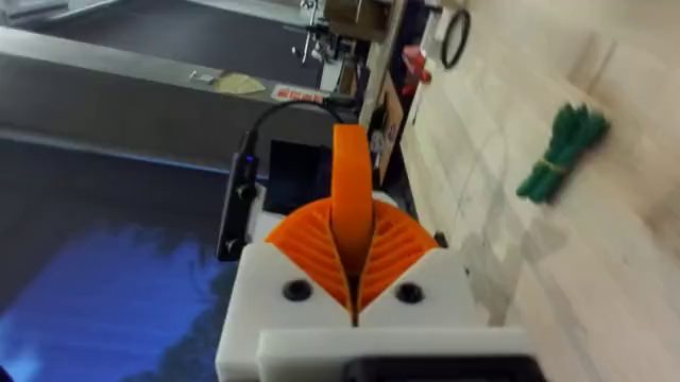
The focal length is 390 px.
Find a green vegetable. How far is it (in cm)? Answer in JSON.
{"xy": [563, 151], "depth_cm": 32.8}
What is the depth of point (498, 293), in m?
0.421
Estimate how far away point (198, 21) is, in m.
5.287
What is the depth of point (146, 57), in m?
3.191
